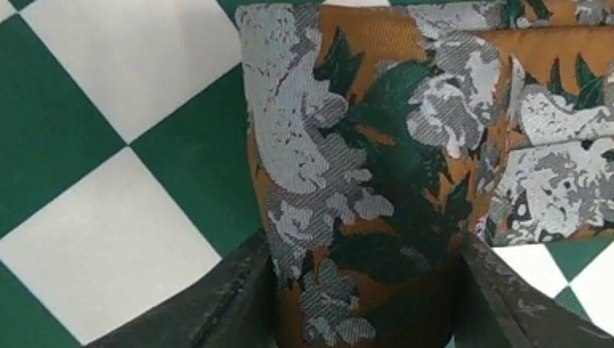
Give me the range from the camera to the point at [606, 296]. The distance from the camera to the point at [606, 296] is 0.209 m.
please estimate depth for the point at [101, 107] The range from the camera to the point at [101, 107] is 0.163 m.
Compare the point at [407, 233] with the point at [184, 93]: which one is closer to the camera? In this photo, of the point at [407, 233] and the point at [184, 93], the one closer to the camera is the point at [407, 233].
